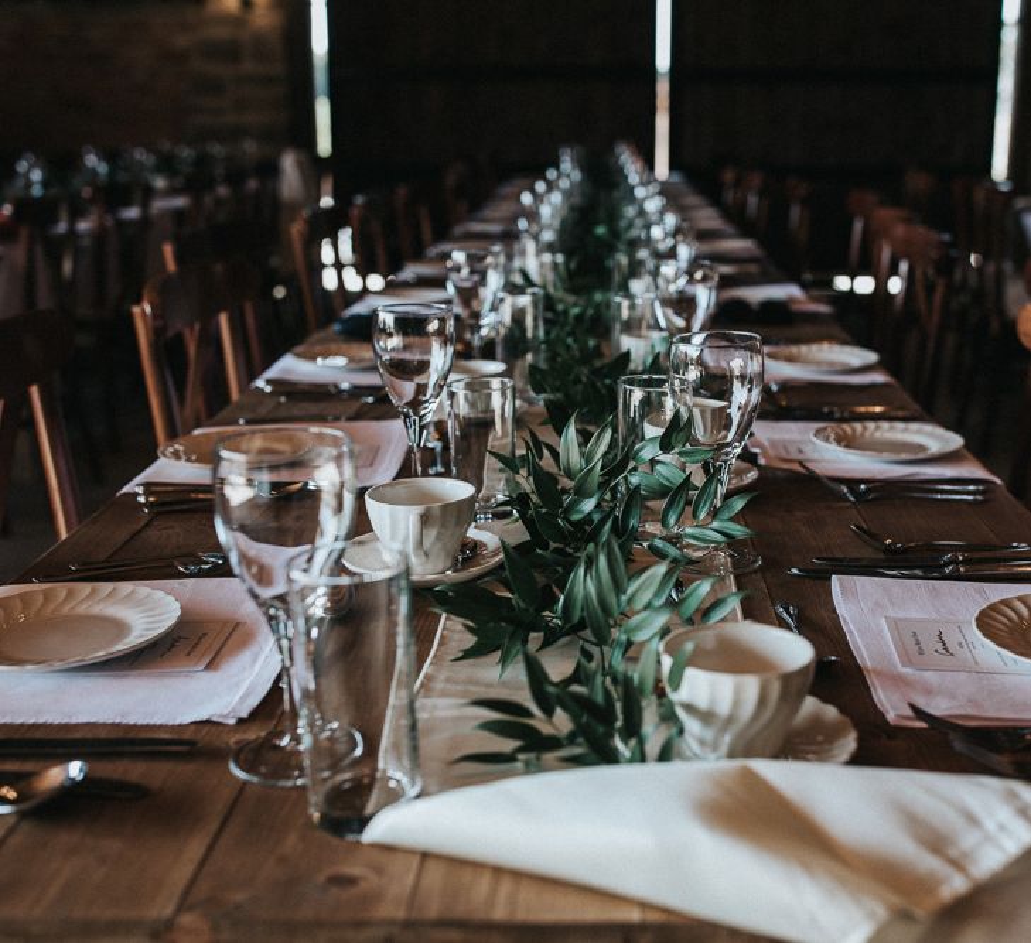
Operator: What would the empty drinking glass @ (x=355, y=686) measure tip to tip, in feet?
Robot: Roughly 0.5 feet at its longest.
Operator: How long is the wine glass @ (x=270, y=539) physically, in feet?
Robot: I'd guess 0.7 feet.
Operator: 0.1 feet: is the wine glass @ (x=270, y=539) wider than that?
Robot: yes
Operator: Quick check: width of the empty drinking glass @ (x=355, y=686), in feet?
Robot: Somewhere near 0.2 feet.
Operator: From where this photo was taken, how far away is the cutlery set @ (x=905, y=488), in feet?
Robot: It's roughly 5.5 feet from the lens.
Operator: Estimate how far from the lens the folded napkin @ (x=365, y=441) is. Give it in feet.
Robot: Close to 6.2 feet.
